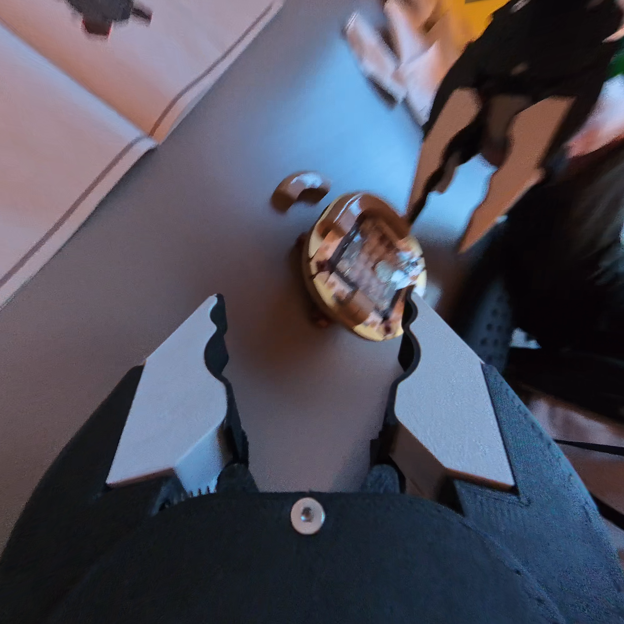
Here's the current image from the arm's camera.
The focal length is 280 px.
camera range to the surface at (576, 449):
27.3 cm
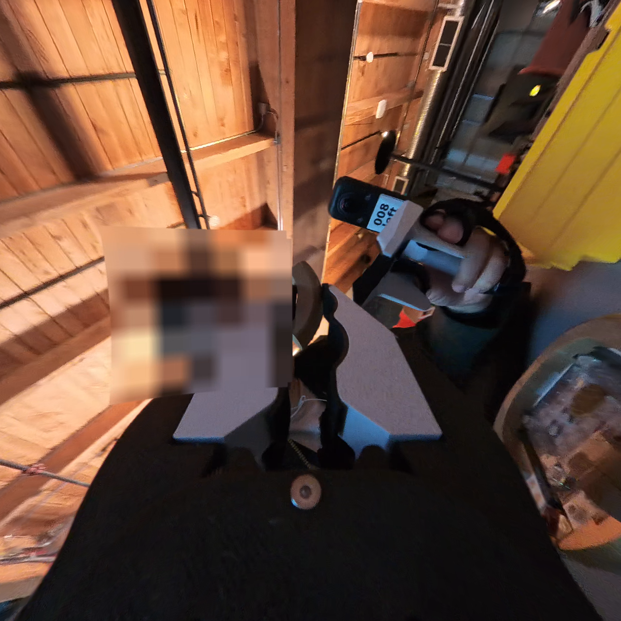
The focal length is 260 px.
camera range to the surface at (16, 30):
149.5 cm
